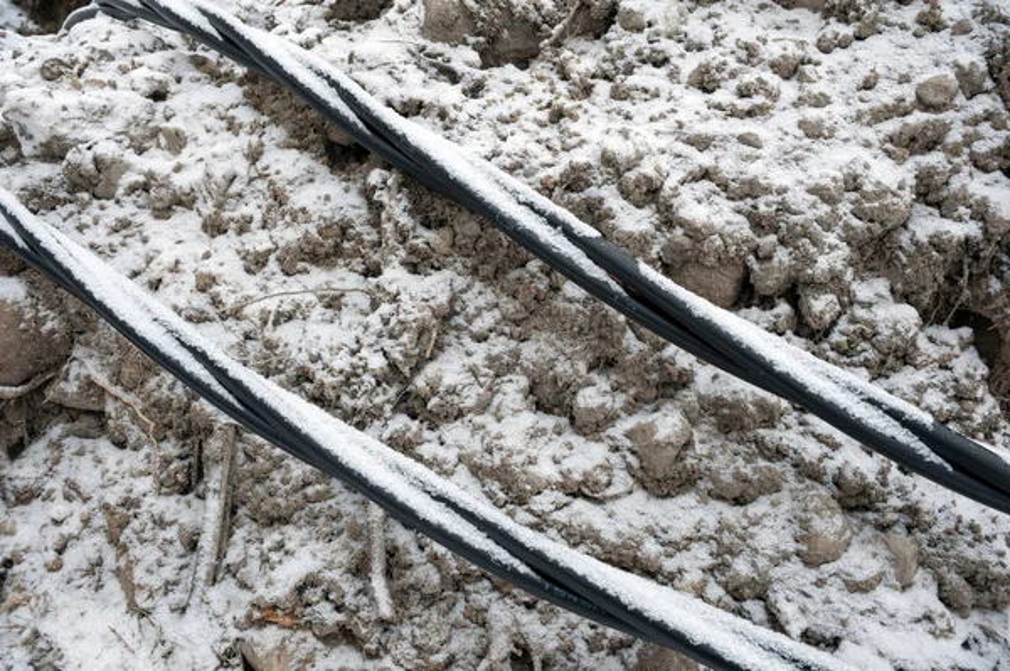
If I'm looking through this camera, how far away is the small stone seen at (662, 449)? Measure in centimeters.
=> 101.2 centimeters
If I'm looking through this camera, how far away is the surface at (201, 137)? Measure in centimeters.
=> 122.5 centimeters
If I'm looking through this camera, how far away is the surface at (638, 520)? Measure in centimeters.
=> 100.6 centimeters
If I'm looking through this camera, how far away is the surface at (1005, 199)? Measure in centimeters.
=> 107.0 centimeters
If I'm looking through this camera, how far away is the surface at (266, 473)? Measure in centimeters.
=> 105.4 centimeters
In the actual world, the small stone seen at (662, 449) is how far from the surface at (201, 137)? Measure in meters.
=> 0.707 meters
